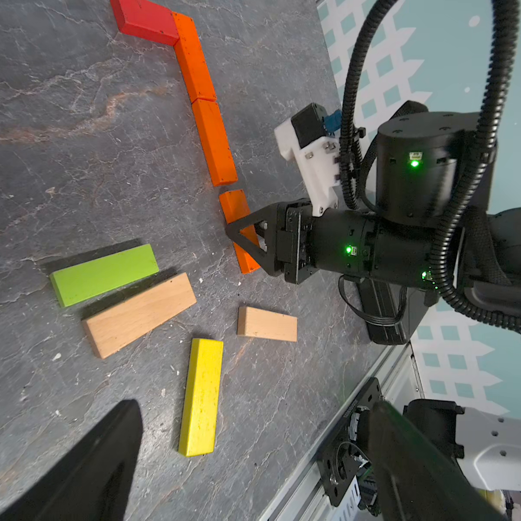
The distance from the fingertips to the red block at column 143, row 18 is 34.3 cm.
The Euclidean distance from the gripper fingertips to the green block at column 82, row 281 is 17.1 cm.
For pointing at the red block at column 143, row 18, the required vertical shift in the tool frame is up.
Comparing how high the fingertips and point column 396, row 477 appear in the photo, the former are higher.
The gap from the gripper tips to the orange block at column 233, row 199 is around 26.1 cm.
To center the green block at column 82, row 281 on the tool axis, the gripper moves 12.2 cm left and 2.4 cm down.
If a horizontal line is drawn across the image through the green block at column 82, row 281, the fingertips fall below it.
